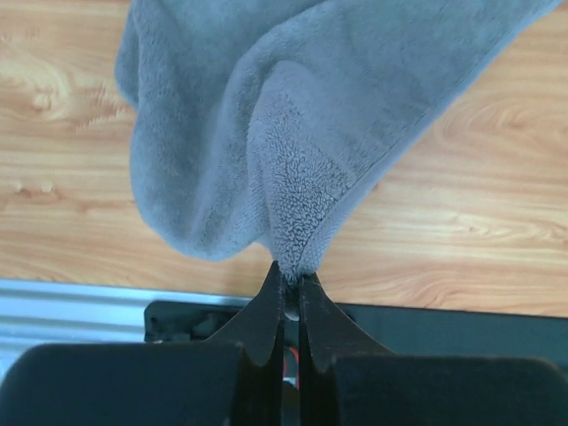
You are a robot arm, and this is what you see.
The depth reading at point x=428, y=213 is thirteen inches.
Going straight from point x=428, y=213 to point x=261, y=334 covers eleven inches.
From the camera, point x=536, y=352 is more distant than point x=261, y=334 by eleven inches.
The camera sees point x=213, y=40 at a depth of twelve inches.
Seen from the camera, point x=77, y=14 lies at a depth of twelve inches.
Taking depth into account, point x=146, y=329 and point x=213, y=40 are eleven inches apart.
